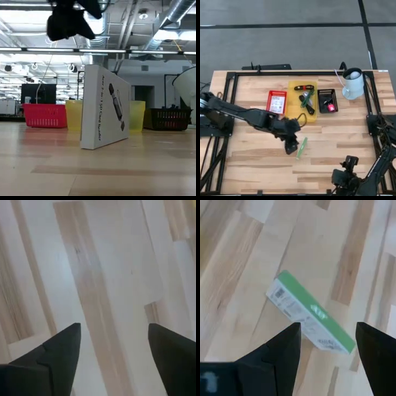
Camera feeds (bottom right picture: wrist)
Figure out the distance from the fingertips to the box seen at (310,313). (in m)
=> 0.083 m
